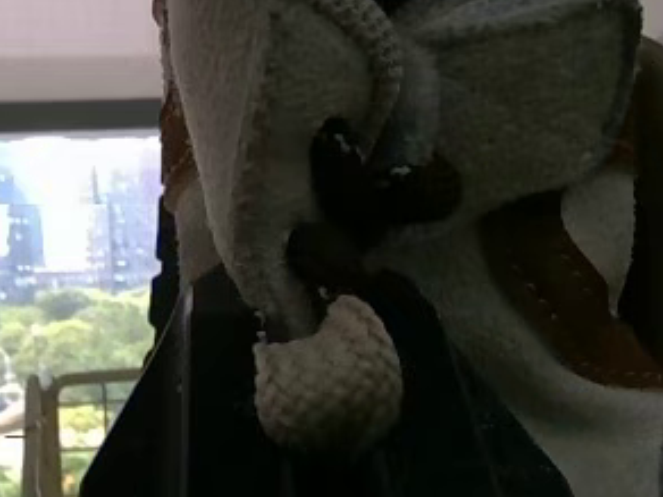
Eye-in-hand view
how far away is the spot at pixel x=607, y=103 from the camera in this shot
0.098 m
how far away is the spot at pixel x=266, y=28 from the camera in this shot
0.069 m
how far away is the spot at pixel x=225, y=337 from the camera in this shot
0.071 m
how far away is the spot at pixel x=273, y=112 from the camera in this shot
0.071 m
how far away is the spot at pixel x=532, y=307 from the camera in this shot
0.099 m
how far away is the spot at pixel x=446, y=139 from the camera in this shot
0.087 m
